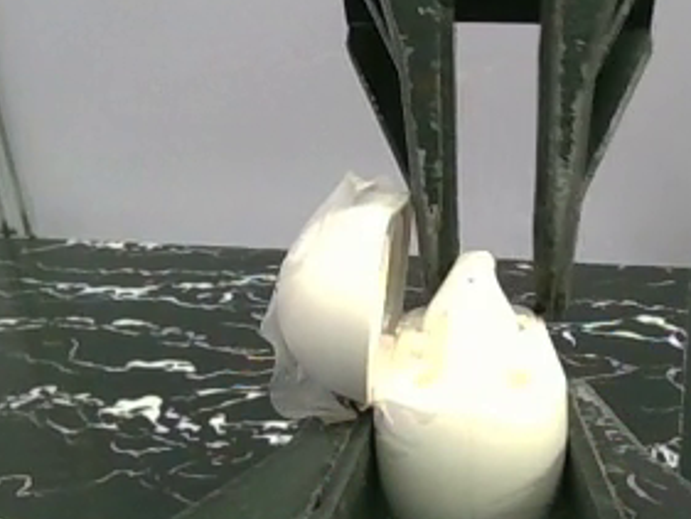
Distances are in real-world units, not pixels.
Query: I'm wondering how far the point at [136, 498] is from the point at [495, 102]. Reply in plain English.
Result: From the point at [495, 102] to the point at [136, 498] it is 45 cm.
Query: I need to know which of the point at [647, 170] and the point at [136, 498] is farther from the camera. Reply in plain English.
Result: In this photo, of the point at [647, 170] and the point at [136, 498], the more distant one is the point at [647, 170].
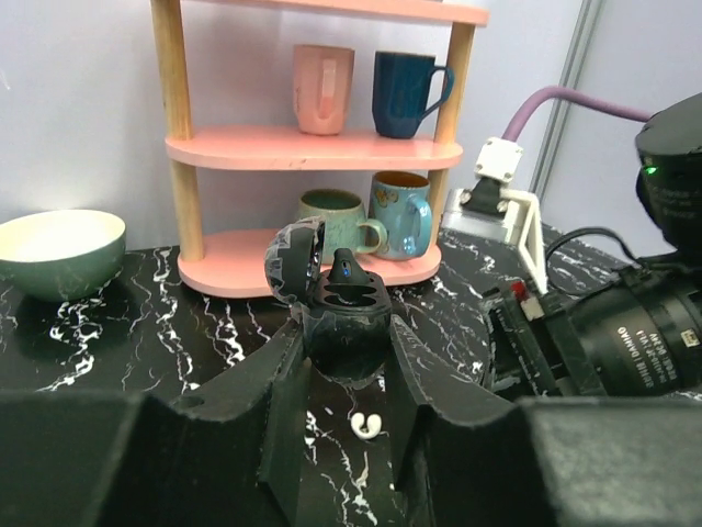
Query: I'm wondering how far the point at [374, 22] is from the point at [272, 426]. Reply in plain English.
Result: From the point at [272, 426] to the point at [374, 22] it is 72 cm.
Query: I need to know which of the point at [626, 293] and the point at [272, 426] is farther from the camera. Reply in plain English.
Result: In this photo, of the point at [626, 293] and the point at [272, 426], the more distant one is the point at [626, 293].
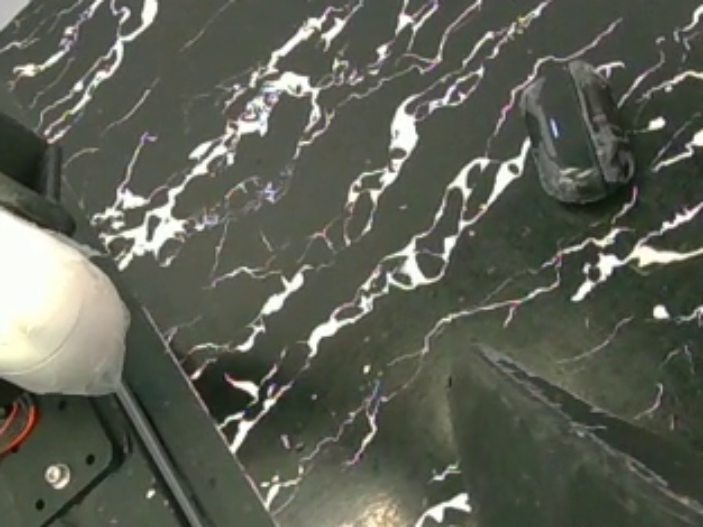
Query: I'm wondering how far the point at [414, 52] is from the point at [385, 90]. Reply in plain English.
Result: From the point at [385, 90] to the point at [414, 52] it is 3 cm.
